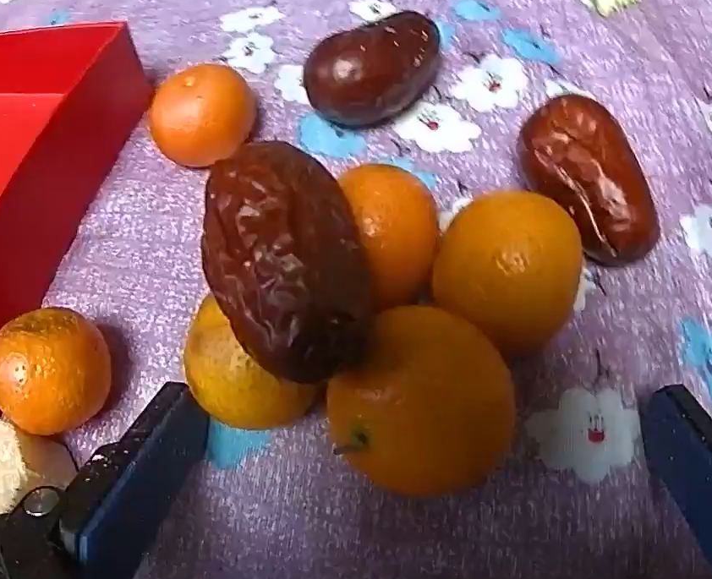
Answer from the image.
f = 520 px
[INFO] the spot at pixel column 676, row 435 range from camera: 8.7 centimeters.
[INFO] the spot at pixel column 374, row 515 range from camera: 10.4 centimeters.
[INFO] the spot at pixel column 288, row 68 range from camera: 17.3 centimeters.
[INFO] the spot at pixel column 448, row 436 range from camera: 8.3 centimeters.
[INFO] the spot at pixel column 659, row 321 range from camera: 11.4 centimeters.
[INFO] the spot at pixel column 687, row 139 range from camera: 13.6 centimeters.
